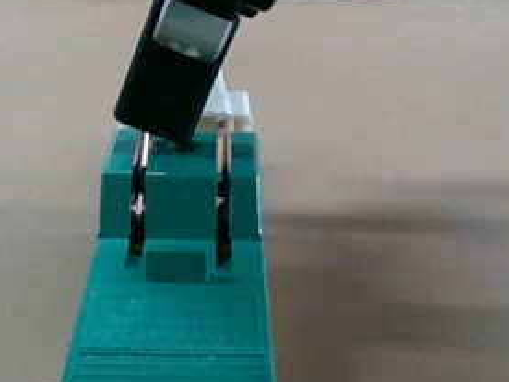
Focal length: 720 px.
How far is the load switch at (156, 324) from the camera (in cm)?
15.9
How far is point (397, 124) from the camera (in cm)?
33.4
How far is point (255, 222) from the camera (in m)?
0.186
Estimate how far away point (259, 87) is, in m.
0.370
